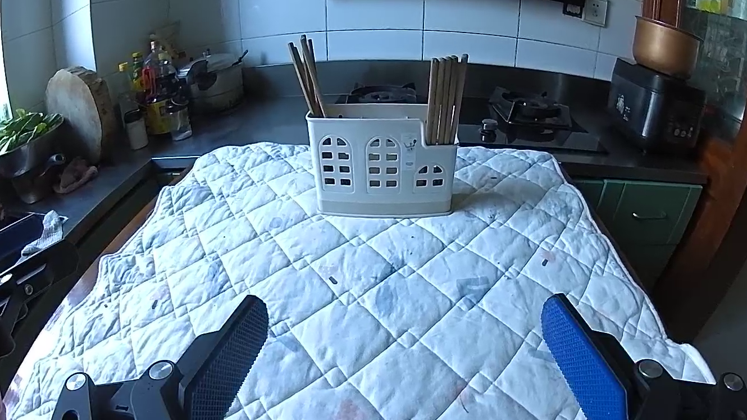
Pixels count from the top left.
- To reach where the pot @ [666, 49] sits, must the white holder @ [373, 163] move closer to the camera or farther from the camera?
= farther
- Considering the location of the white quilted cloth @ [404, 340], what displacement along the camera's left/right, up/down and forward/back would the pot @ [666, 49] need to reach it? Give it in centimeters. Count right and up and forward as positive.
= (-72.2, -54.9, -35.8)
- Is the measured width of the white holder @ [373, 163] below 28 cm? True or false?
= True.
- The pot @ [666, 49] stays where it is. Does the white holder @ [373, 163] need to be moved left or right to reach it?
= right
- in the photo, does the white holder @ [373, 163] have to go down or up to get to the pot @ [666, 49]?
= up
